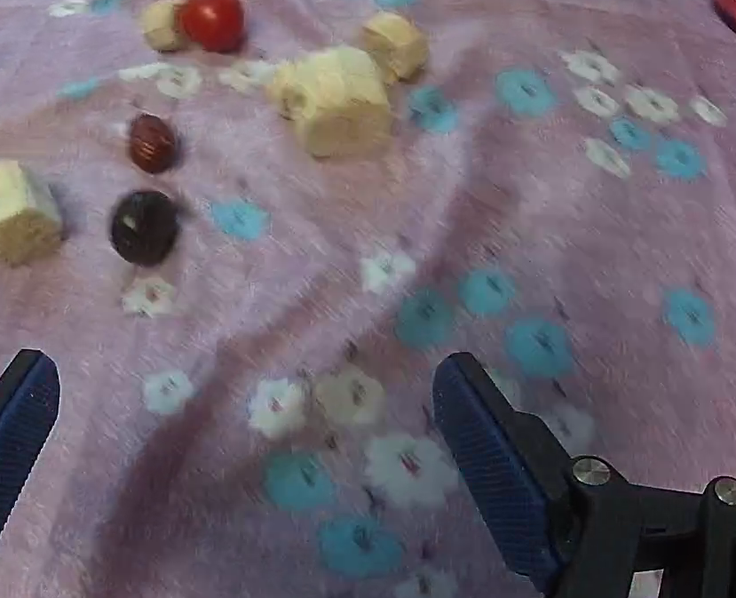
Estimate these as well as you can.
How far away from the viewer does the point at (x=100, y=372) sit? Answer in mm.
Around 160mm.
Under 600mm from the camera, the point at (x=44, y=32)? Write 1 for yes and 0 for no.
1
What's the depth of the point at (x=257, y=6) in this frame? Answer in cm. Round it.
About 23cm.
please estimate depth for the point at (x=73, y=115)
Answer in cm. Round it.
About 20cm from the camera.
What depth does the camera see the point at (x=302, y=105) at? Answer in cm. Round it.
It's roughly 18cm from the lens.
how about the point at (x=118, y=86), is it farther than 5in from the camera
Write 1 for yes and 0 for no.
1
